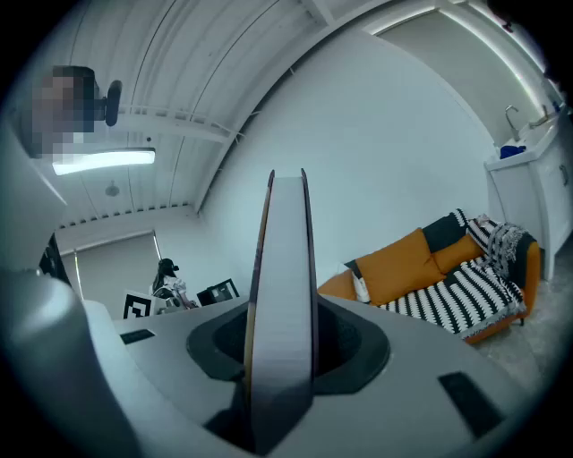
Prompt: Along the viewing direction, how far away is the book located at column 282, row 296? Roughly is fine.
Response: The book located at column 282, row 296 lies at roughly 7 cm from the camera.

Prompt: The spot at column 226, row 253 further away than the spot at column 368, row 260? Answer yes or no.
Response: yes

Prompt: Depth-wise, the spot at column 363, row 250 or the spot at column 399, row 283: which comes first?
Response: In the comparison between the spot at column 363, row 250 and the spot at column 399, row 283, the closer to the camera is the spot at column 399, row 283.

Prompt: From the camera's point of view, how much farther is the spot at column 209, row 213 than the spot at column 381, row 303? Roughly is fine.
Response: With the spot at column 381, row 303 set to zero depth, the spot at column 209, row 213 sits at 179 cm.

Prompt: How far does the spot at column 202, row 283 lie from the point of view of this shot? Roughly is fine.
Response: The estimated depth of the spot at column 202, row 283 from the camera is 217 cm.

Prompt: Based on this photo, what's the distance between the book located at column 282, row 296 and the spot at column 399, row 283? Roughly is fine.
Response: As the crow flies, the book located at column 282, row 296 to the spot at column 399, row 283 is 99 cm.

